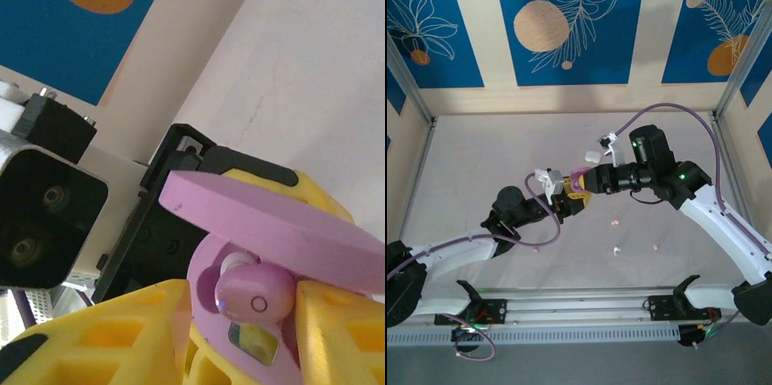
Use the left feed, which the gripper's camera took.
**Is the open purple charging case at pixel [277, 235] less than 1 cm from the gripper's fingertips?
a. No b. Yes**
a

